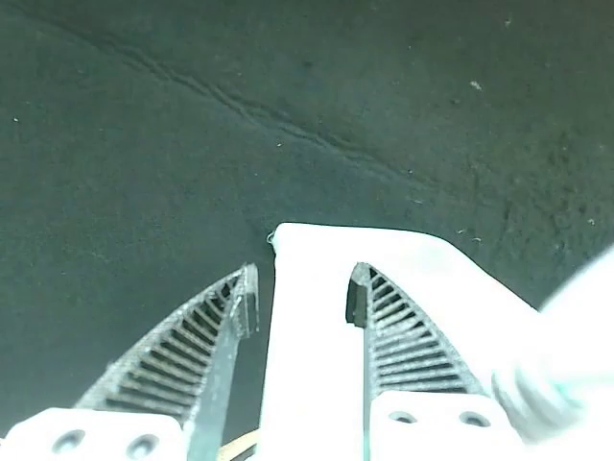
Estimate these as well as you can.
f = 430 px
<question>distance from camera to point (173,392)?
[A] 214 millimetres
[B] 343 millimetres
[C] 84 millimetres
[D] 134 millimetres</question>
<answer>[C]</answer>
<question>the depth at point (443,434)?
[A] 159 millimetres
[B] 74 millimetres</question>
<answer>[B]</answer>
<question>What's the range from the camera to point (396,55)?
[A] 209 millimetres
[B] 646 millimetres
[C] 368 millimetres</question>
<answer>[C]</answer>
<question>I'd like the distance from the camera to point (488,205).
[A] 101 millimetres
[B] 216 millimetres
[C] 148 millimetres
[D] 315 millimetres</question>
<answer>[D]</answer>
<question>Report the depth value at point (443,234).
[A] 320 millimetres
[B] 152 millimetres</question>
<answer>[A]</answer>
